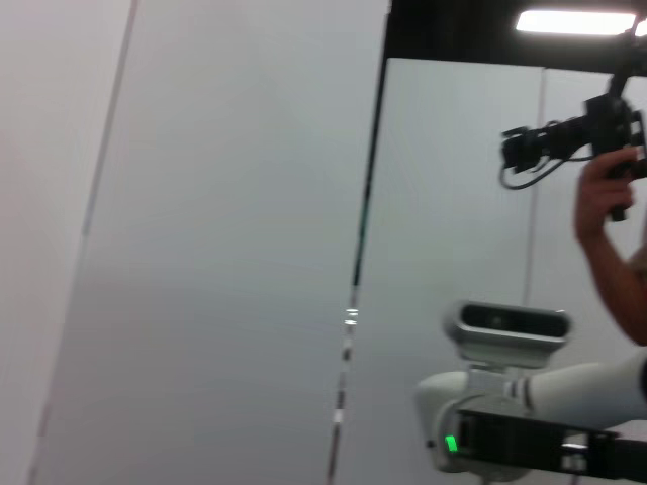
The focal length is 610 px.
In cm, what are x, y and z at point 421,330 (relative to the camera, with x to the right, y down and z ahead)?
(18.6, 15.3, 110.1)

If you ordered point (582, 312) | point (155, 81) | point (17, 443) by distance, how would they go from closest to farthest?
1. point (17, 443)
2. point (155, 81)
3. point (582, 312)

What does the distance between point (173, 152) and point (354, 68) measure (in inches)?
13.17

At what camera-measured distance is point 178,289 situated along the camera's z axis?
93.0 centimetres

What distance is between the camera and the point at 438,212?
117.1cm

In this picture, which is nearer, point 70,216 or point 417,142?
point 70,216

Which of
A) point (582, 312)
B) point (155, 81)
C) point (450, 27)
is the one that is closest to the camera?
point (155, 81)

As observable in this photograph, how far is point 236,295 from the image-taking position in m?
0.947

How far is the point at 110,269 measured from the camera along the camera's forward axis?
916mm

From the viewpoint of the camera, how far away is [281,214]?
38.69 inches

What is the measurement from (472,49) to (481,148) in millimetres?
2150

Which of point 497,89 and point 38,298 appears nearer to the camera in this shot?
point 38,298

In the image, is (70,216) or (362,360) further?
(362,360)

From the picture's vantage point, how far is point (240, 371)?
92.9cm

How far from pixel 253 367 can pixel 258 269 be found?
15.0cm

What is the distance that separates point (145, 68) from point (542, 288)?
805 mm

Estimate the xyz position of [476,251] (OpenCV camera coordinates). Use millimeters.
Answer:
(301, 10, 1163)

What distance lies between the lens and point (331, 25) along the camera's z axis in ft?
3.406

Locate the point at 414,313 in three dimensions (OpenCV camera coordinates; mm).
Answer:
(176, 123, 1108)

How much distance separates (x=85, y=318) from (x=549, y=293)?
0.817 metres

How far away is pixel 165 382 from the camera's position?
903 mm

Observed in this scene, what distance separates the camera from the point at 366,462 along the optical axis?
3.377 feet

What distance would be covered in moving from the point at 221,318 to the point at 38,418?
283 millimetres
